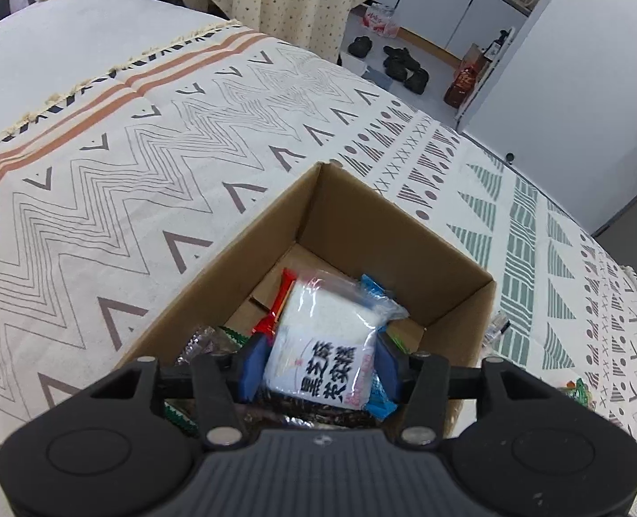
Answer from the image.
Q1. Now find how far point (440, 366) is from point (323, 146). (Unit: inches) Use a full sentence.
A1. The straight-line distance between point (323, 146) and point (440, 366) is 14.3 inches.

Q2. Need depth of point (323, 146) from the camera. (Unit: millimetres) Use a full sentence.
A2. The camera sees point (323, 146) at a depth of 407 millimetres.

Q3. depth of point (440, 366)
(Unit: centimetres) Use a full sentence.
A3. The range from the camera to point (440, 366) is 9.1 centimetres.

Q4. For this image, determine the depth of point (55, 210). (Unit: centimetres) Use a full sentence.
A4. From the lens, point (55, 210) is about 24.5 centimetres away.

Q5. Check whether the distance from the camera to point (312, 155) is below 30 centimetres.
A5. No.

